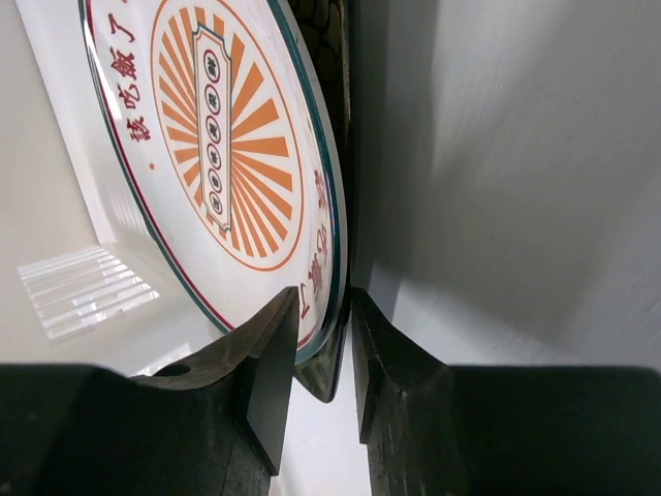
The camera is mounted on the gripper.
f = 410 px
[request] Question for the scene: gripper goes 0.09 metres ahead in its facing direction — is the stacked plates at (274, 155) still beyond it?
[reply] No.
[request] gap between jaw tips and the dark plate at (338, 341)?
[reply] 0.021 metres.
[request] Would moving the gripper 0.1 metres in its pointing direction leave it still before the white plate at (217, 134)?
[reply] No.
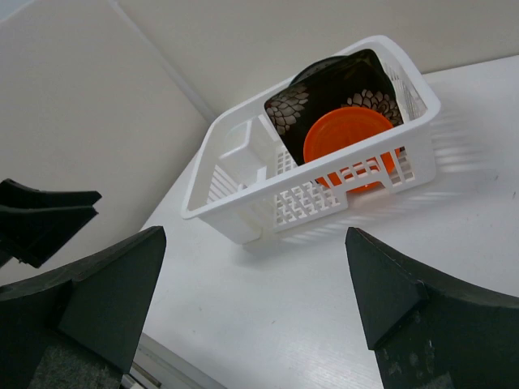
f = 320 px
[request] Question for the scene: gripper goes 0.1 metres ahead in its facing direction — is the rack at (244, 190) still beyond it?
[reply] Yes.
